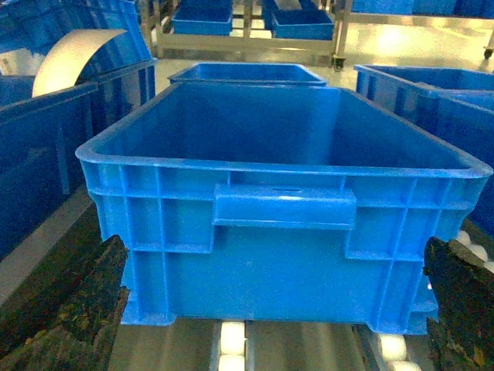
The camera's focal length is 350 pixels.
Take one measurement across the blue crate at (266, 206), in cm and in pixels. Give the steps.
Real size ≈ 28.8 cm
Opposite edges: (95, 201), (467, 213)
Size in the image = sqrt((467 - 95)^2 + (213 - 201)^2) = 372 px
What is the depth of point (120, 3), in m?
0.85
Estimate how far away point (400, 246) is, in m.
0.28
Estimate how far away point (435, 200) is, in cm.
25.9
